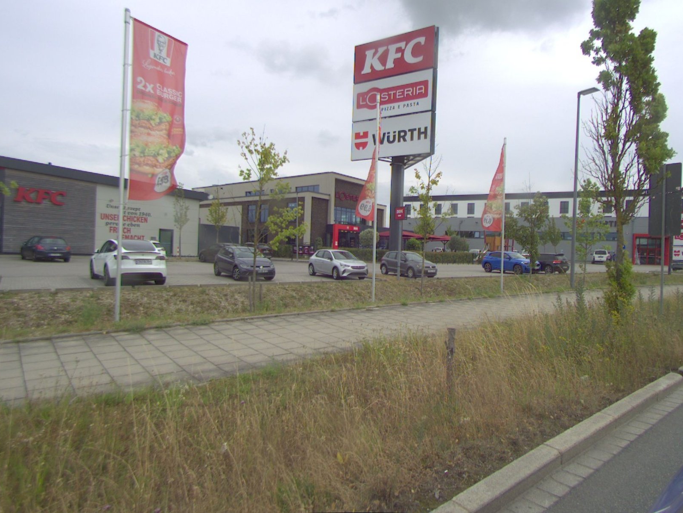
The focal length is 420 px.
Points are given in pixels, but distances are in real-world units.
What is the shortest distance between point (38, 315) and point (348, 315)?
8883 mm

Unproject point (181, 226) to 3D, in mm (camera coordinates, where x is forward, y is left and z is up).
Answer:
(32849, 12152, 2197)

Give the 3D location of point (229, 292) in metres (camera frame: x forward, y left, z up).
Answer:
(15.63, 4.06, -1.24)

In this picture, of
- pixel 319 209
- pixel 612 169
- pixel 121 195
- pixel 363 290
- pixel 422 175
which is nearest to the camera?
pixel 612 169

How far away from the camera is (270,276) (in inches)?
773

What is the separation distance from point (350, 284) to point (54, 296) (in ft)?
35.7

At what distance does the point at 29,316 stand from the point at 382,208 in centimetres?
4791

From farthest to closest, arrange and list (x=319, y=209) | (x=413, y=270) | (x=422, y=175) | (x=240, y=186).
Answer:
(x=240, y=186), (x=319, y=209), (x=413, y=270), (x=422, y=175)

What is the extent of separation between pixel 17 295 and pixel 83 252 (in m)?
22.2

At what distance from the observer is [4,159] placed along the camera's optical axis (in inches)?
1125

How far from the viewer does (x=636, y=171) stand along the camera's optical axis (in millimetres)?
6996

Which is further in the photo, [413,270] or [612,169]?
[413,270]

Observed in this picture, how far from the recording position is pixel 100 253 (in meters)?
16.3

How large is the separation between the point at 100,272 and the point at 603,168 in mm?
16332

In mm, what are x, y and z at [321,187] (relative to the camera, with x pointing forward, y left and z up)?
(49364, 2251, 7783)

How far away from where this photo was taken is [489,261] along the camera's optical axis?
30741mm

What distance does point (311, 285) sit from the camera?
59.6ft

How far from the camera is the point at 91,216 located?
108 feet

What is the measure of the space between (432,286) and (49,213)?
2726 centimetres

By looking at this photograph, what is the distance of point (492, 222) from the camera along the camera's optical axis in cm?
1925

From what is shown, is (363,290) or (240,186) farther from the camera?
(240,186)

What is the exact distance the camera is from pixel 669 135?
23.7 feet

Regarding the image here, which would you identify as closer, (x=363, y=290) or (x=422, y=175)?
(x=422, y=175)
